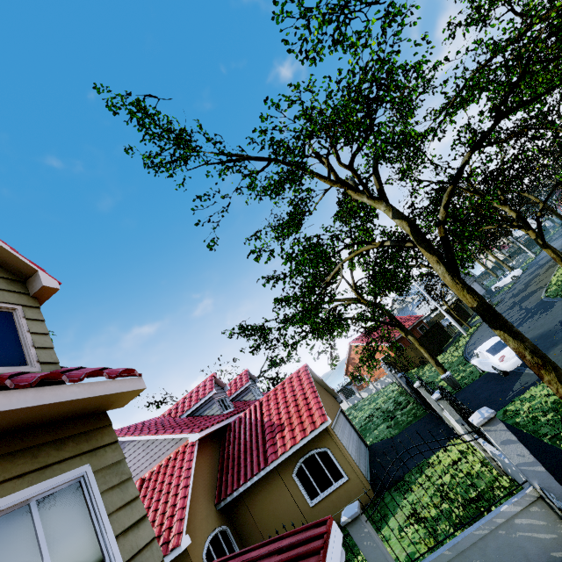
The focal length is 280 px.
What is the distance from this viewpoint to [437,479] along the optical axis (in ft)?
31.1

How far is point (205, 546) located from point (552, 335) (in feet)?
60.5

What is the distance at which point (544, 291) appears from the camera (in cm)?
2330

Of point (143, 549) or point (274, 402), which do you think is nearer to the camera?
point (143, 549)

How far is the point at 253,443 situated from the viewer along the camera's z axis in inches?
540

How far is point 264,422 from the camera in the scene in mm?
14445

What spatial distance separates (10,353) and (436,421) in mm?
16849

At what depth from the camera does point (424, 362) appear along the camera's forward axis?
30328 millimetres

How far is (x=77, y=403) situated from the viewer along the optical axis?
132 inches

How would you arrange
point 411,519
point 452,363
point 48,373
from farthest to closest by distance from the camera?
point 452,363
point 411,519
point 48,373

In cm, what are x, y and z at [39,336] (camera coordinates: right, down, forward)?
(-342, 79, 398)

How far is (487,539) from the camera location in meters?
5.07

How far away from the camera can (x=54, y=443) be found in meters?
3.23

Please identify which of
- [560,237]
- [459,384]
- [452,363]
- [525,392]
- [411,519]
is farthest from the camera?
[560,237]

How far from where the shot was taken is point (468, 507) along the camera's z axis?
741 cm

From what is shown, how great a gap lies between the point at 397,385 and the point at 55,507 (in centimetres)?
3234

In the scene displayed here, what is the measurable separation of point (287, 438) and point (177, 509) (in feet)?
16.1

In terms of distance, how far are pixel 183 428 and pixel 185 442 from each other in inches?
24.5

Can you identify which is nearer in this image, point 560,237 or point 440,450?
point 440,450

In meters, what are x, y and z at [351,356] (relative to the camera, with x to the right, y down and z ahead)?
(10.50, 11.29, 41.75)

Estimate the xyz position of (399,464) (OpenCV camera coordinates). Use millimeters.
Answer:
(5267, 8165, 12531)

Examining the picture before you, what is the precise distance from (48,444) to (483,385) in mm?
17637
